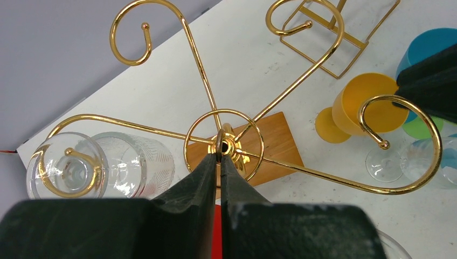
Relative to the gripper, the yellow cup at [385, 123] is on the right.
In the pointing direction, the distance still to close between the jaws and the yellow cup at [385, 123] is 12.5 cm.
